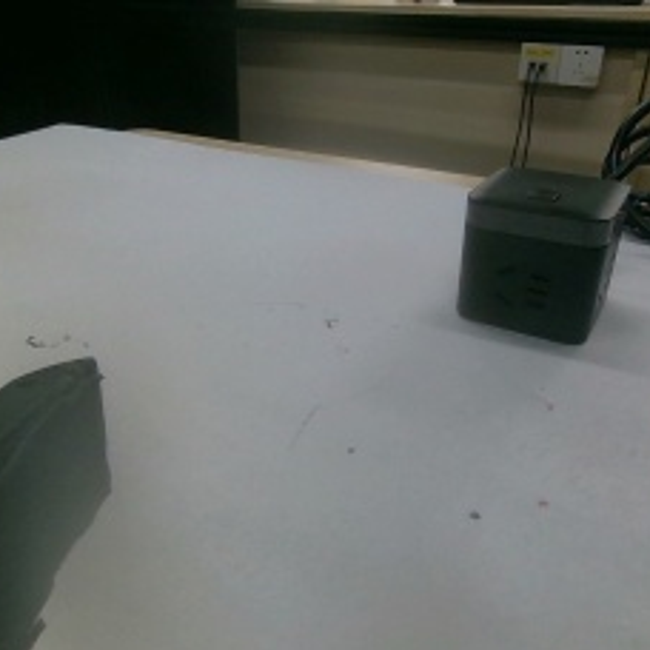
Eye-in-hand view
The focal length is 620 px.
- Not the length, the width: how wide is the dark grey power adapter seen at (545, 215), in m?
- 0.059 m
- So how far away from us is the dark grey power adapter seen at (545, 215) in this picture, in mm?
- 245 mm
